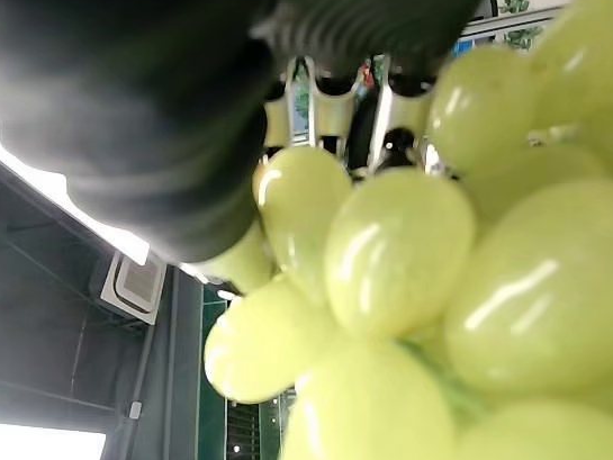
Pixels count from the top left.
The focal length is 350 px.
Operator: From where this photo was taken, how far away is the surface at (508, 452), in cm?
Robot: From the lens, the surface at (508, 452) is about 6.2cm away.
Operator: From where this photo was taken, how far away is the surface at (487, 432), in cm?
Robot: From the lens, the surface at (487, 432) is about 6.6cm away.
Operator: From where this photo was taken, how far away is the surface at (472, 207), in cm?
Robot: From the lens, the surface at (472, 207) is about 8.5cm away.
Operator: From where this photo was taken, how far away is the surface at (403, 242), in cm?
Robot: From the lens, the surface at (403, 242) is about 7.1cm away.
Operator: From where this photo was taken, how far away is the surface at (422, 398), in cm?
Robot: From the lens, the surface at (422, 398) is about 7.1cm away.
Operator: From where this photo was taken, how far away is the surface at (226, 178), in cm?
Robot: From the lens, the surface at (226, 178) is about 6.7cm away.
